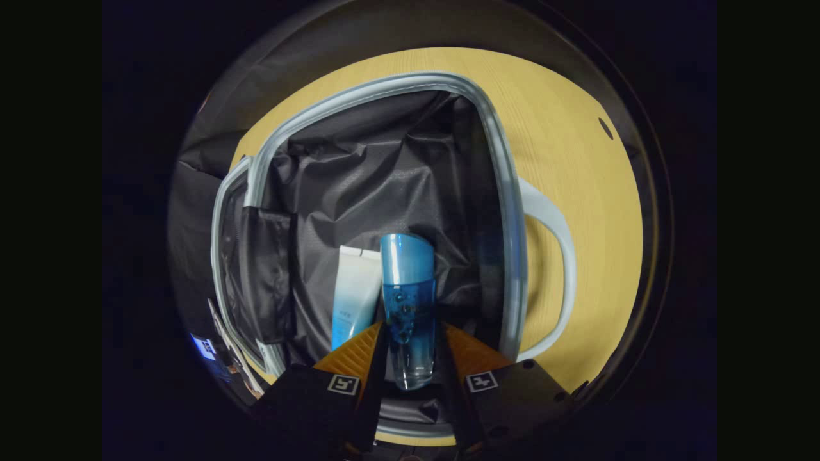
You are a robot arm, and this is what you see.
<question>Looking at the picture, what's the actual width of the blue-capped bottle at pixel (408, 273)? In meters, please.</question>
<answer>0.033 m, roughly.</answer>
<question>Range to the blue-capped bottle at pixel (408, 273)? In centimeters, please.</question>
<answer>Depth: 13.6 cm.</answer>
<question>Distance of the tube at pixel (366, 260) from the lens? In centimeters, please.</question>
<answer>18.9 cm from the camera.</answer>
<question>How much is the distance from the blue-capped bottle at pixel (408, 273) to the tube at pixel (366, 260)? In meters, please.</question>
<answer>I get 0.066 m.</answer>
